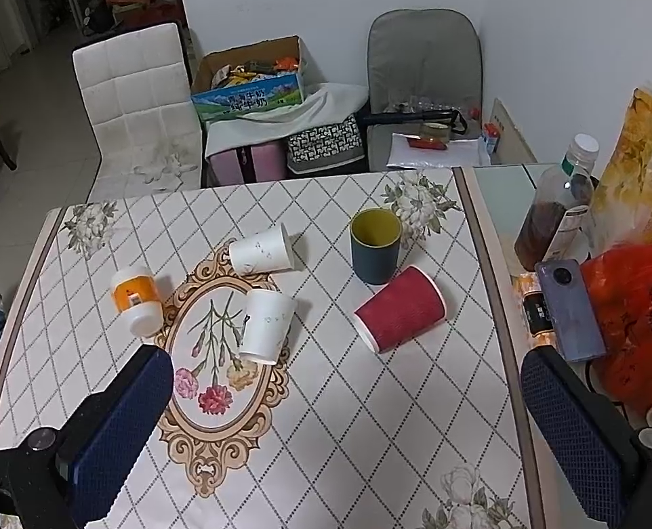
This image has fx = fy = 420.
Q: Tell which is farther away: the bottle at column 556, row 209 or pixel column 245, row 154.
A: Pixel column 245, row 154
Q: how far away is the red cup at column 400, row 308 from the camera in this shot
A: 560 millimetres
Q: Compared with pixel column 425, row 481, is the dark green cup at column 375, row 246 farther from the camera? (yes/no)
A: Yes
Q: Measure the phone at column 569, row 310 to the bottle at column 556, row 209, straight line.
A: 150 millimetres
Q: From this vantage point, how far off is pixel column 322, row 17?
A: 1240 millimetres
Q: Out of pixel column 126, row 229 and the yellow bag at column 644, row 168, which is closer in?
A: The yellow bag at column 644, row 168
